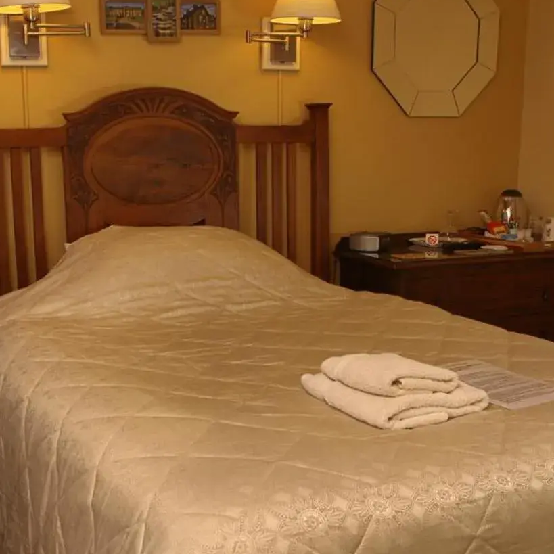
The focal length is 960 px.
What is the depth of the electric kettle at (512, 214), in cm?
399.0
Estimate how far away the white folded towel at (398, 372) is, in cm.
198.7
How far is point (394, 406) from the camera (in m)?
1.92
